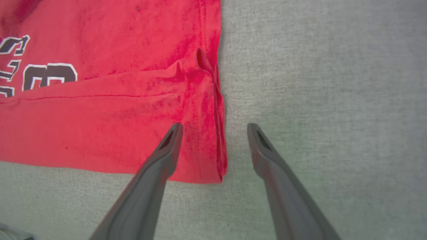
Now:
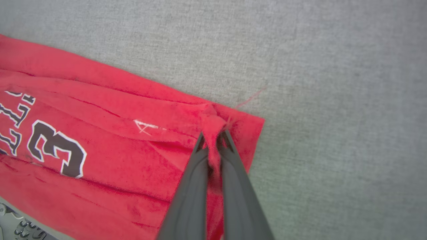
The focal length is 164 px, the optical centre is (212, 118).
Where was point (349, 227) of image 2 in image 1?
[345, 141]
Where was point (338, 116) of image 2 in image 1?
[307, 39]
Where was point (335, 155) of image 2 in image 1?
[313, 75]
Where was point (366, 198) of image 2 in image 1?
[354, 108]
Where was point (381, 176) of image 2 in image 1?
[363, 84]
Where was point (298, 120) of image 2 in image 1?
[271, 52]
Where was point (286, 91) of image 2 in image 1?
[254, 28]
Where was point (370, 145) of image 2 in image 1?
[344, 58]
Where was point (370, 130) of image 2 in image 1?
[341, 44]
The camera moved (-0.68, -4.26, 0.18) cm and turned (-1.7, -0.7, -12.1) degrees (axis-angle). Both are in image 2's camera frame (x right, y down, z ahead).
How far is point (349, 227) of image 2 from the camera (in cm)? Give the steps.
Same point in image 1: (345, 141)
Lens distortion: too large to triangulate
Depth by eye ≈ 10.5 cm
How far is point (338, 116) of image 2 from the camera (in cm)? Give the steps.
Same point in image 1: (307, 39)
Lens distortion: small
Corrected for the turn = (307, 39) rotated by (1.7, 0.7, 12.1) degrees = (326, 55)
Disparity in y = 55 - 116 = -61 px
Pixels from centre = 55 - 118 = -63 px
Depth = (focal length * move down - pixels from centre * move ahead) / disparity = (164 * (-4.26) - (-63) * 0.18) / (-61) = (-698.64 - (-11.34)) / (-61) = -687.3 / (-61) = 11.3 cm
